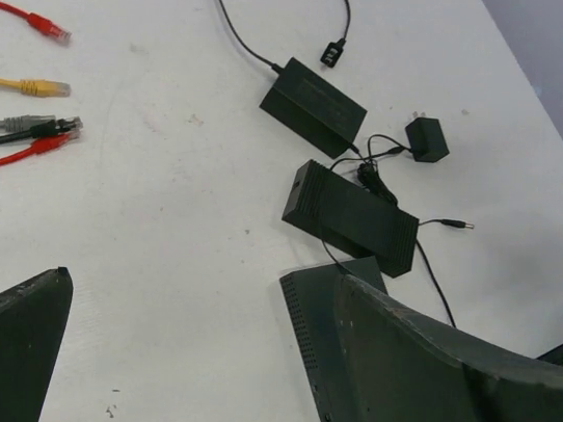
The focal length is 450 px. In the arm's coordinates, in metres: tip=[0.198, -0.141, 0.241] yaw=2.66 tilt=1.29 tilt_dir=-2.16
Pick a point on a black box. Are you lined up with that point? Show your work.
Black box: pixel (304, 102)
Where the gripper would land if lowered straight down: (107, 354)
Offset right in the picture ≈ 0.173 m
Offset up in the picture ≈ 0.260 m
Picture right, in the arm's axes = (cos(yaw), sin(yaw)) = (cos(2.66), sin(2.66)) = (-0.886, 0.463)
Picture up, in the arm's axes = (-sin(yaw), cos(yaw)) = (-0.463, -0.886)
Move = offset right × picture right + offset up × picture up = 0.173 × (-0.886, 0.463) + 0.260 × (-0.463, -0.886) = (-0.274, -0.150) m
Target = tip + move = (0.198, -0.141) + (-0.274, -0.150) = (-0.076, -0.291) m
Distance to move = √((-0.274)² + (-0.150)²) = 0.312 m
Lined up (within 0.02 m)? 0.312 ≥ 0.02, so no
